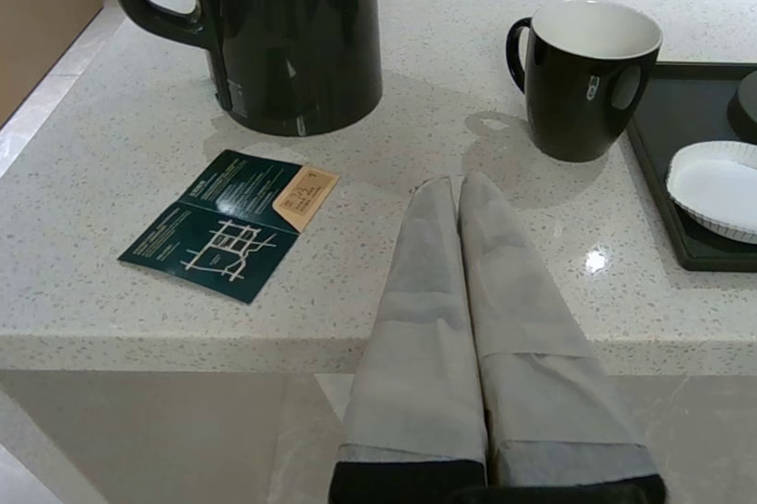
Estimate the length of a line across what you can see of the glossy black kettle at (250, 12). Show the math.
True span: about 18.3 cm
Opposite edges: (125, 12), (377, 12)
Span in the image = 377 - 125 = 252 px
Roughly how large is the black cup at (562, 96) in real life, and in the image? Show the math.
True span: about 12.1 cm
Opposite edges: (542, 152), (599, 1)
Span in the image = sqrt((599 - 542)^2 + (152 - 1)^2) = 161 px
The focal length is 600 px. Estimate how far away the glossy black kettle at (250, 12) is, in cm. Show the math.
Depth = focal length * true span / span in the image = 600 * 18.3 / 252 = 43.6 cm
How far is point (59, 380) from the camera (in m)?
0.44
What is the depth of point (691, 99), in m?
0.52
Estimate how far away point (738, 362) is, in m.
0.36
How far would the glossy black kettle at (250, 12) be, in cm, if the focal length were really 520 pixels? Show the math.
Depth = focal length * true span / span in the image = 520 * 18.3 / 252 = 37.8 cm
